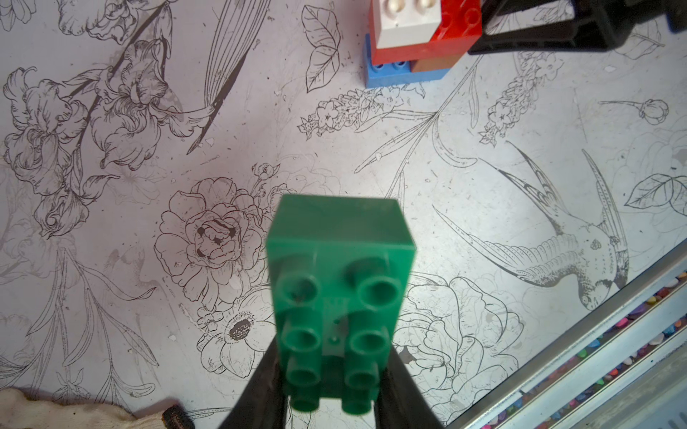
[INFO] range to point <444, 54>: 16.2 centimetres.
[INFO] range to point <493, 312>: 21.4 centimetres.
[INFO] range to point <363, 407>: 7.7 centimetres.
[INFO] range to point <441, 55>: 16.4 centimetres.
[INFO] range to point <274, 142>: 21.2 centimetres.
[INFO] range to point <301, 88>: 20.7 centimetres.
[INFO] Distance (point <458, 87>, point <493, 312>): 18.6 centimetres.
